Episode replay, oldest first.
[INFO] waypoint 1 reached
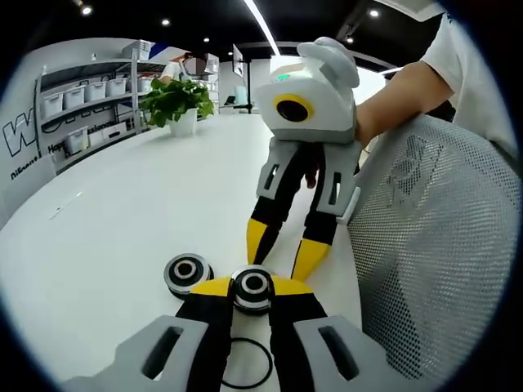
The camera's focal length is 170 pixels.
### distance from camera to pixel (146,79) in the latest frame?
67.0 inches

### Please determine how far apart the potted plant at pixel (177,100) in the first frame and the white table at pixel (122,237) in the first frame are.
25.9 inches

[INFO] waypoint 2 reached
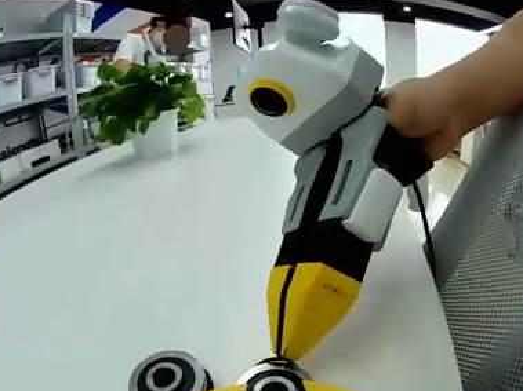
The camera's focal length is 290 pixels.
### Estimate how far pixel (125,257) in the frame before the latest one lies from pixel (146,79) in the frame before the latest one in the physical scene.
112.8 inches

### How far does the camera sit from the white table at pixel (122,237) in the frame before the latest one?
6.9 inches

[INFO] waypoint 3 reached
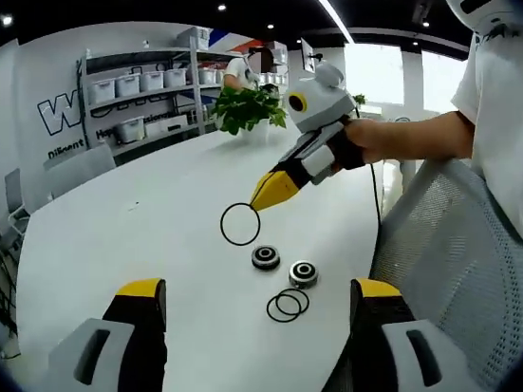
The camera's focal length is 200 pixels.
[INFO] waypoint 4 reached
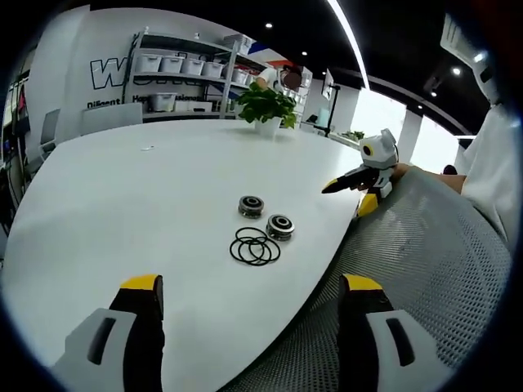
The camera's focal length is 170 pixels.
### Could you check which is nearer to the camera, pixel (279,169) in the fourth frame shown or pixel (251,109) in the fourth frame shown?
pixel (279,169) in the fourth frame shown

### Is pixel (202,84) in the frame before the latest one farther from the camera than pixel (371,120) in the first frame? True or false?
true

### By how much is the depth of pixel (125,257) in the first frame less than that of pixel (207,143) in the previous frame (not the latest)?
37.8 inches

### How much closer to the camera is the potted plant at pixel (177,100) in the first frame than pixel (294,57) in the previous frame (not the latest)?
168.3 inches

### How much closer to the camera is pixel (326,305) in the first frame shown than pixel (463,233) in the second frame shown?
3.5 inches

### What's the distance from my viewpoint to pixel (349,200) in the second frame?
5.0 inches

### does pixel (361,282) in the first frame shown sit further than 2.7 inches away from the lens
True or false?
true

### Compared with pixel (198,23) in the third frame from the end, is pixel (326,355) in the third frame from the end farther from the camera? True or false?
false

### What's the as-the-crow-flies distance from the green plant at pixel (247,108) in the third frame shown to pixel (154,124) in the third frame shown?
76.7 inches

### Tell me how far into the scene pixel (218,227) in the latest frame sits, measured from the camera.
9.7 inches

